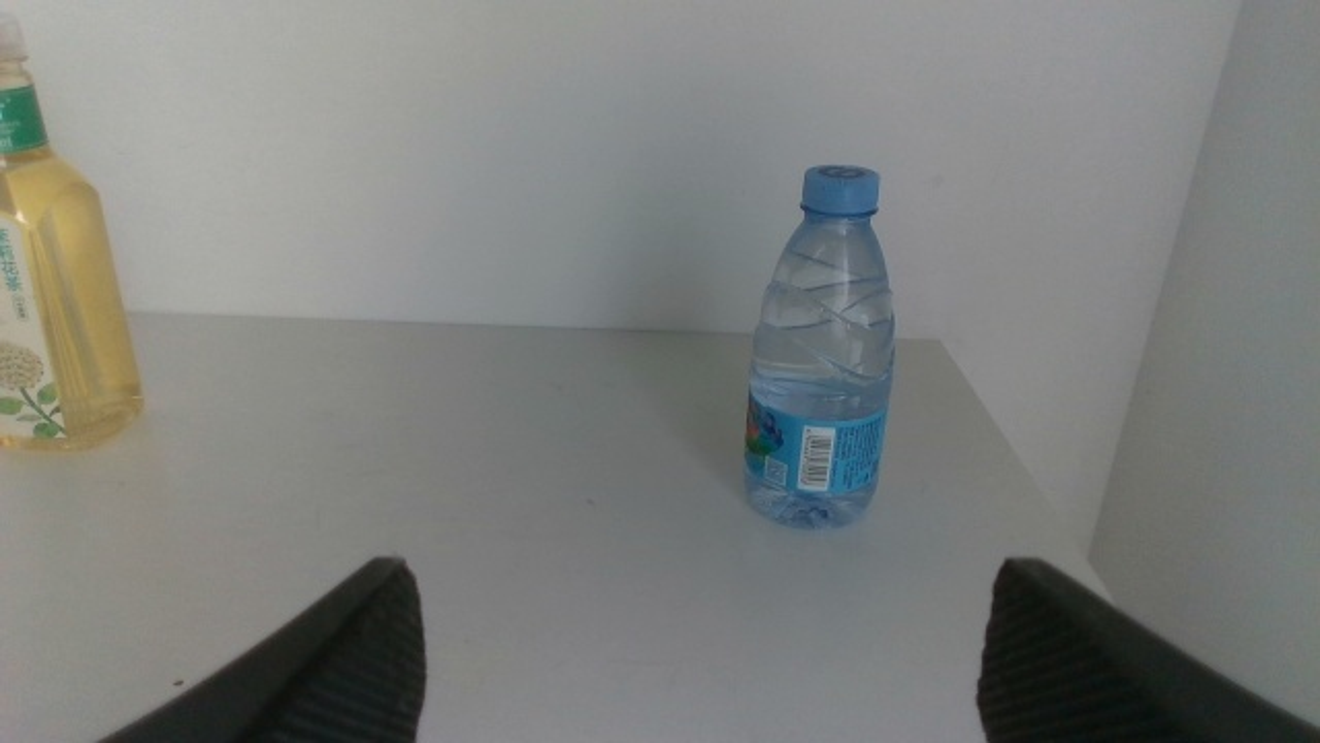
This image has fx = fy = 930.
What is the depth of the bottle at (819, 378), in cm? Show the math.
Physical span ≈ 16.8 cm
Edges: (803, 527), (844, 166)
Apparent span = sqrt((844 - 803)^2 + (527 - 166)^2) = 363 px
Distance = focal length * physical span / apparent span = 930 * 16.8 / 363 = 43.0 cm
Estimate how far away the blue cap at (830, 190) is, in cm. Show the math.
Physical span ≈ 3.0 cm
Edges: (803, 190), (877, 190)
Apparent span = 877 - 803 = 74 px
Distance = focal length * physical span / apparent span = 930 * 3.0 / 74 = 37.7 cm
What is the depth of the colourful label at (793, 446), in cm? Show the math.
Physical span ≈ 6.2 cm
Edges: (746, 441), (879, 456)
Apparent span = sqrt((879 - 746)^2 + (456 - 441)^2) = 134 px
Distance = focal length * physical span / apparent span = 930 * 6.2 / 134 = 43.0 cm
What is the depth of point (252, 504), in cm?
45.1
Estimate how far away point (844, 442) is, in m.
0.423
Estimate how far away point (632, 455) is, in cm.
51.5
